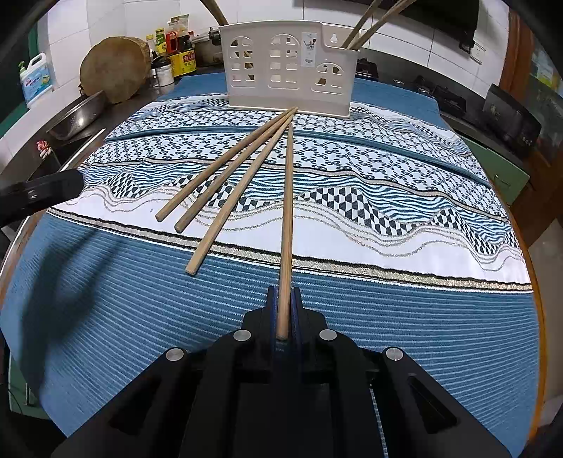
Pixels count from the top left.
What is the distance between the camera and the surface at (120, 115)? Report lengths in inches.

16.6 in

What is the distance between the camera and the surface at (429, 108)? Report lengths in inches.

13.3 in

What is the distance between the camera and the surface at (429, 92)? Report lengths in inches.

22.4 in

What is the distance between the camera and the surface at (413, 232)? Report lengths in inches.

6.1 in

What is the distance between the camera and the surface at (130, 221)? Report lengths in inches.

6.5 in

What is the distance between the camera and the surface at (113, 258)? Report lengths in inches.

5.6 in

